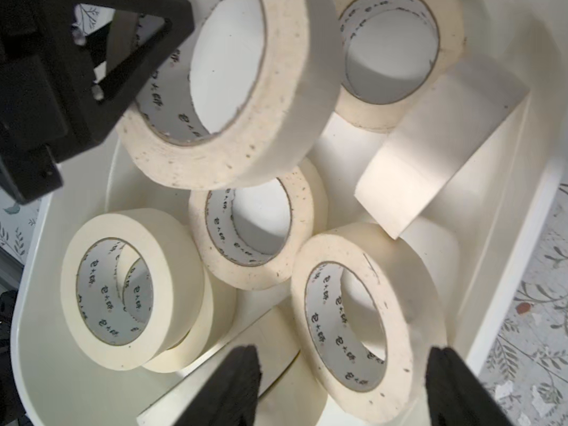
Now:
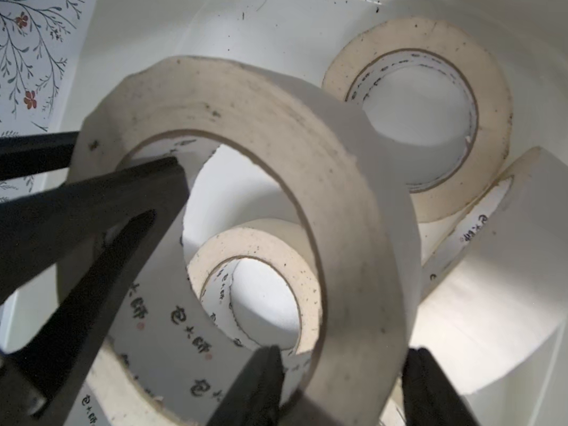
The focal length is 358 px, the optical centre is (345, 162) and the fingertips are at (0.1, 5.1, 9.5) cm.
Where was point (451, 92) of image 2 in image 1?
[422, 31]
